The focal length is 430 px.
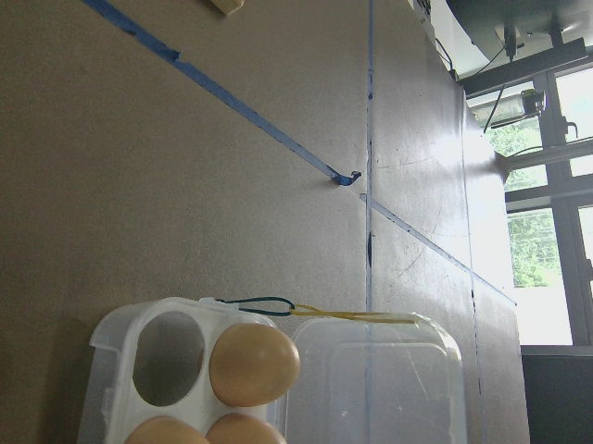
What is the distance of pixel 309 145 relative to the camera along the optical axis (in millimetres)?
384

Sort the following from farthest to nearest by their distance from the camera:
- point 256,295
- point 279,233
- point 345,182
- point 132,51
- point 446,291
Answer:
point 446,291 → point 345,182 → point 279,233 → point 256,295 → point 132,51

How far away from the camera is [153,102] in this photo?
25.9 centimetres

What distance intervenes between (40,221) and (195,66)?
0.150 meters

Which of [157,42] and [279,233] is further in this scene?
[279,233]

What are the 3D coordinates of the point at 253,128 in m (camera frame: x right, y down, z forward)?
(-0.033, -0.074, 0.328)

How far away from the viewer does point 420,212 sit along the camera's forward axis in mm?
564

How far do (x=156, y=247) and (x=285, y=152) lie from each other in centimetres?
15.1

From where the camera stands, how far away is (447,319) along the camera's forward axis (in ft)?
1.890

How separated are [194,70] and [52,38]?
0.091 metres

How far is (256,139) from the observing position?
1.077 ft

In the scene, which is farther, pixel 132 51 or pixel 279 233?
pixel 279 233

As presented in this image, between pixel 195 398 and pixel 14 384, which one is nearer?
pixel 14 384

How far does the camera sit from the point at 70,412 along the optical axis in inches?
7.66

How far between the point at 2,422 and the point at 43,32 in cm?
18.2

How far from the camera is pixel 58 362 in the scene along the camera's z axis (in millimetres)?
194

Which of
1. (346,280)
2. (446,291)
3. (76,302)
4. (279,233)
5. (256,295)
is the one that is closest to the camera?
(76,302)

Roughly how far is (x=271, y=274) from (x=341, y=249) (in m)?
0.100

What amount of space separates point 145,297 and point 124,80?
123 mm

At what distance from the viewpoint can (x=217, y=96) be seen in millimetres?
303

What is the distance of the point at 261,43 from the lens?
13.94 inches

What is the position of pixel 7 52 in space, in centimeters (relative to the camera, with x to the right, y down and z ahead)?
(-13.5, -8.1, 20.0)

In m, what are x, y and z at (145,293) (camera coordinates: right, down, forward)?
(-0.082, 0.038, 0.234)
